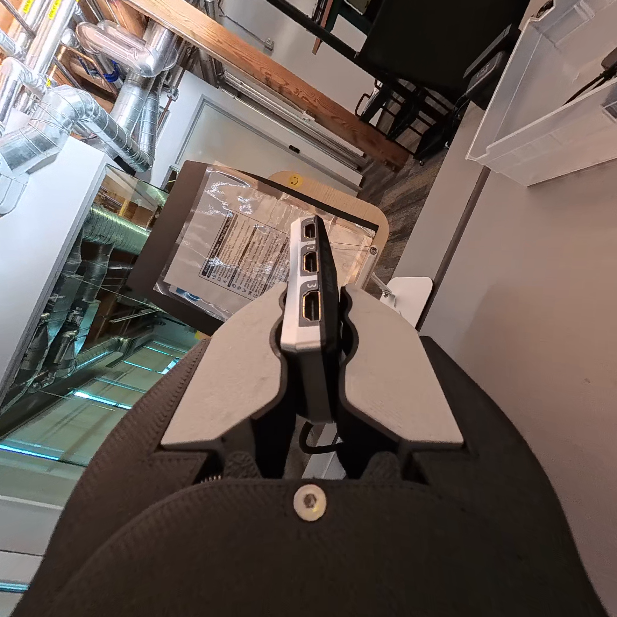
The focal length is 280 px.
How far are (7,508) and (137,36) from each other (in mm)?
4345

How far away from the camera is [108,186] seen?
9.650 feet

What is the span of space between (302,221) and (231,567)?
119mm

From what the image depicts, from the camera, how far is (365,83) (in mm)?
4469

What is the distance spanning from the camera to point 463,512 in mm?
48

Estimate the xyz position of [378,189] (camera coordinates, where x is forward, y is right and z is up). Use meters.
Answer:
(3.416, 0.869, 1.462)

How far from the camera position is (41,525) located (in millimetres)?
2400

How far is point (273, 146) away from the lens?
12.999 ft

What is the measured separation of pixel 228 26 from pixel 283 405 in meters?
6.046

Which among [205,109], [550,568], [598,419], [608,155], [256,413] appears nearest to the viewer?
[550,568]

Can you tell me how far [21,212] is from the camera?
2281 mm

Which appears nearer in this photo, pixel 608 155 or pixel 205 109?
pixel 608 155

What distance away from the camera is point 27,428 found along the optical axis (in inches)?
146.72

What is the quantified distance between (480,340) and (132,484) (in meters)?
0.399

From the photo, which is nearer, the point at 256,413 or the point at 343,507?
the point at 343,507

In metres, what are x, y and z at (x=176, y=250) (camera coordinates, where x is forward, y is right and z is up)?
(0.491, -0.224, 0.098)

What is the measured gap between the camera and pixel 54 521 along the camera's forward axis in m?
2.418

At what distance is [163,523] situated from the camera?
49 millimetres

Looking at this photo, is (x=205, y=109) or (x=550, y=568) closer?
(x=550, y=568)

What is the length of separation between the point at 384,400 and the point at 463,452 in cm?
2.0

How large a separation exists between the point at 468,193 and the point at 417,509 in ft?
1.958

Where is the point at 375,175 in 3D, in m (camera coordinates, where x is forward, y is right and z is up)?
(3.822, 0.934, 1.823)

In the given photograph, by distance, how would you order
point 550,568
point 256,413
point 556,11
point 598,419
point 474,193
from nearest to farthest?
point 550,568 < point 256,413 < point 598,419 < point 556,11 < point 474,193
